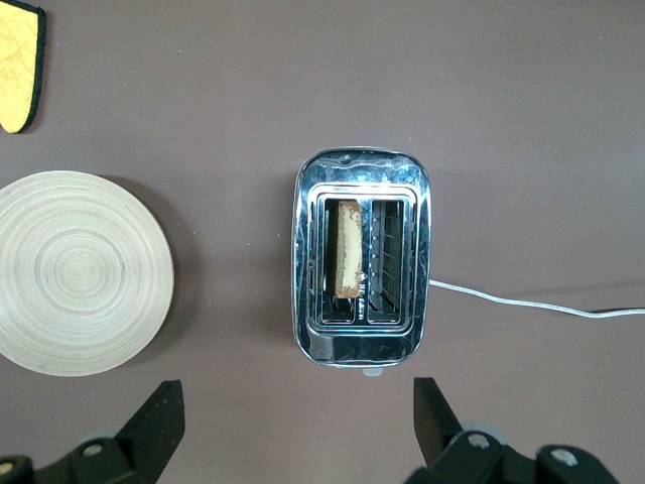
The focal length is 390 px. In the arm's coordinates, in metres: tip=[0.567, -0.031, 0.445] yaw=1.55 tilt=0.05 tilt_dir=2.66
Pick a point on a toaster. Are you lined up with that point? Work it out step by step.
Toaster: at (307, 253)
Spot straight below the gripper: (307, 279)
Offset right in the image ≈ 0.000 m
Offset up in the image ≈ 0.029 m
Image right, in the arm's axes = (cos(yaw), sin(yaw)) = (cos(1.55), sin(1.55)) = (0.021, 1.000)
Image up, in the arm's axes = (-sin(yaw), cos(yaw)) = (-1.000, 0.021)
Move = offset right × image right + offset up × image up = 0.000 × (0.021, 1.000) + 0.029 × (-1.000, 0.021) = (-0.029, 0.001) m
New position = tip + move = (0.567, -0.031) + (-0.029, 0.001) = (0.538, -0.030) m
Distance to move = √((-0.029)² + 0.001²) = 0.029 m
Lined up (within 0.02 m)? 0.029 ≥ 0.02, so no
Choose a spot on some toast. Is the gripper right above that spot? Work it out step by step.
Toast: at (348, 247)
Spot straight below the gripper: (307, 279)
Offset right in the image ≈ 0.044 m
Offset up in the image ≈ 0.036 m
Image right, in the arm's axes = (cos(yaw), sin(yaw)) = (cos(1.55), sin(1.55)) = (0.021, 1.000)
Image up, in the arm's axes = (-sin(yaw), cos(yaw)) = (-1.000, 0.021)
Move = offset right × image right + offset up × image up = 0.044 × (0.021, 1.000) + 0.036 × (-1.000, 0.021) = (-0.035, 0.045) m
New position = tip + move = (0.567, -0.031) + (-0.035, 0.045) = (0.532, 0.014) m
Distance to move = √((-0.035)² + 0.045²) = 0.057 m
Lined up (within 0.02 m)? 0.057 ≥ 0.02, so no
